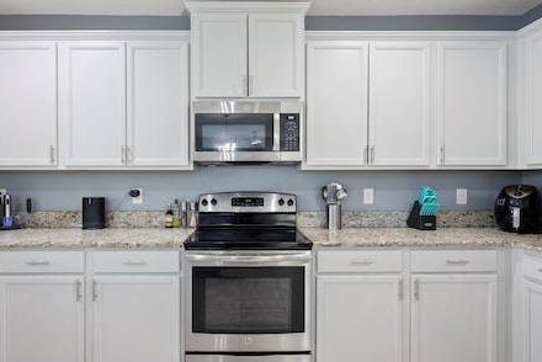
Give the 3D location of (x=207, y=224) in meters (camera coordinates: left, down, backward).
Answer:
(0.47, 0.32, -2.80)

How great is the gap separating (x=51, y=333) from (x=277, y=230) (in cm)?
157

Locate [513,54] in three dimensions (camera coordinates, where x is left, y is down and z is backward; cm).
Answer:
(-169, -89, -279)

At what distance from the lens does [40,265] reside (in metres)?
2.23

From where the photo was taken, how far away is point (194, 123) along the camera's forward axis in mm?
2534

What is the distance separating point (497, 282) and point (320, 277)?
108cm

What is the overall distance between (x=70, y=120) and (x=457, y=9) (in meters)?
2.89

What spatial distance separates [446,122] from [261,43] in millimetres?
1409

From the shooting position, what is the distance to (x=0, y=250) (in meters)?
2.21

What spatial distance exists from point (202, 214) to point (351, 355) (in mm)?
1363

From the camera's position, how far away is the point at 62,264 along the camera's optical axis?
7.35 ft

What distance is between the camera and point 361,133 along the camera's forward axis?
2.73 m

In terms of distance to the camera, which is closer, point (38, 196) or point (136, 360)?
point (136, 360)

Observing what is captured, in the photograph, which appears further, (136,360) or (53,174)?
(53,174)

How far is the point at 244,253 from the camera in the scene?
2259mm

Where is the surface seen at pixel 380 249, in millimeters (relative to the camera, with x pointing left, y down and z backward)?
(-664, 420, -2387)

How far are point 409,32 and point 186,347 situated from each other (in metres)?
2.55

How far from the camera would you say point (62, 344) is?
2245mm

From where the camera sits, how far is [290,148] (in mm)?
2567

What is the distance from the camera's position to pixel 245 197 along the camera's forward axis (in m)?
2.81
